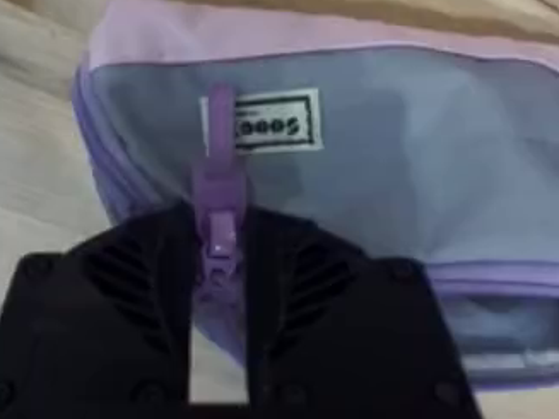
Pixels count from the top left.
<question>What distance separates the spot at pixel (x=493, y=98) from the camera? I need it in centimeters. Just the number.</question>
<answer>21.7</answer>
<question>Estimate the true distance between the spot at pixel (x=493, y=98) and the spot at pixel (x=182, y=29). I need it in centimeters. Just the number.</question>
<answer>10.8</answer>
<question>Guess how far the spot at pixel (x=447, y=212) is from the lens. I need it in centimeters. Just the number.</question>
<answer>21.3</answer>
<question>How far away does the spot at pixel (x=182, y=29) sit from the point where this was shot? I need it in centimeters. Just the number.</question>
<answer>21.1</answer>
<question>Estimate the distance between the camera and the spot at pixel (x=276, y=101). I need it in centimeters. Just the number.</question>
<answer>21.2</answer>
